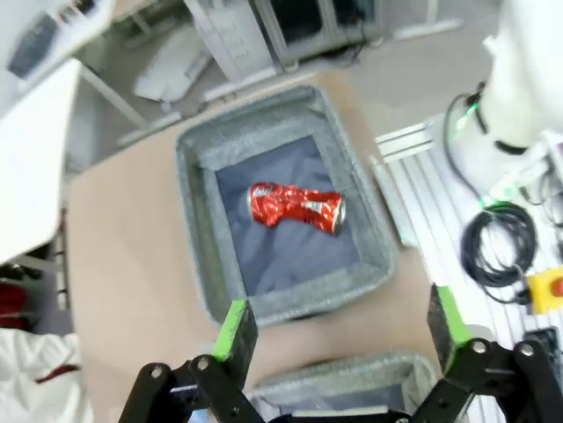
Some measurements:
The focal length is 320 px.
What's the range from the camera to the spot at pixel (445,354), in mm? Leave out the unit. 99
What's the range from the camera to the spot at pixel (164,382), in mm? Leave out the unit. 87
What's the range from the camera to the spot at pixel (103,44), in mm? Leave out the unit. 2071
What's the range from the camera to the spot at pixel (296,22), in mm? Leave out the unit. 1314
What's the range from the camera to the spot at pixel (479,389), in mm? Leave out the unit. 79
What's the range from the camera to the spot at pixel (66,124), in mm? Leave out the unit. 646
